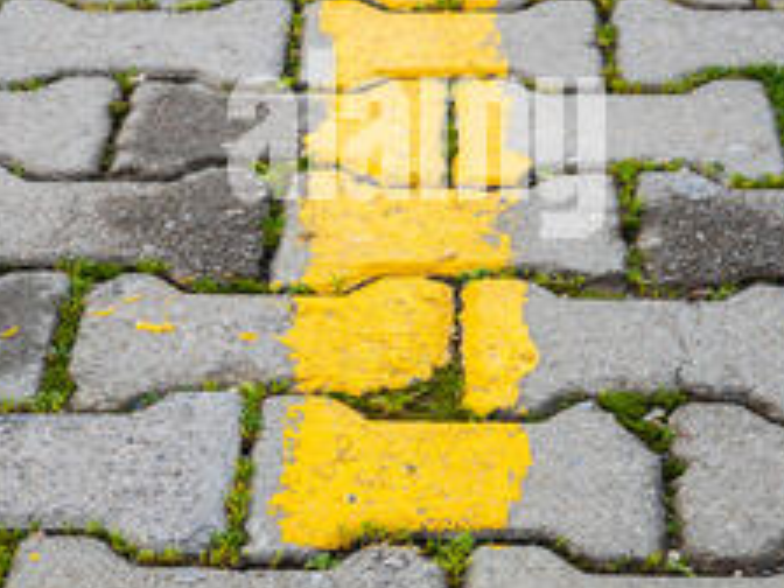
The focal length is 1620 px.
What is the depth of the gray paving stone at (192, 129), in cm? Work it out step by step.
Edges: (121, 125), (274, 135)
Actual size ≈ 24.9 cm
Size in pixels = sqrt((274 - 121)^2 + (135 - 125)^2) = 153 px
Distance = focal length * actual size / size in pixels = 1620 * 24.9 / 153 = 263.6 cm
